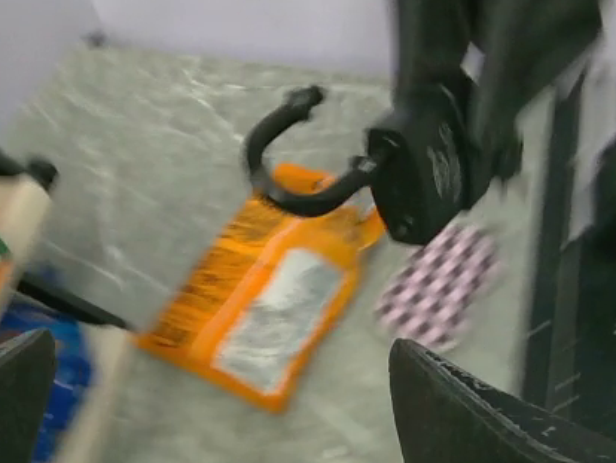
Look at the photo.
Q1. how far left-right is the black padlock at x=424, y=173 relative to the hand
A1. 72 millimetres right, roughly.

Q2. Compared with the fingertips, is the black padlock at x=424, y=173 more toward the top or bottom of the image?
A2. The black padlock at x=424, y=173 is closer to the top edge than the fingertips.

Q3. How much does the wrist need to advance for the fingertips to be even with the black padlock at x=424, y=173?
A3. Approx. 89 millimetres.

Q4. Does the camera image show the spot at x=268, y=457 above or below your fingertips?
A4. The spot at x=268, y=457 appears below the fingertips in the camera image.

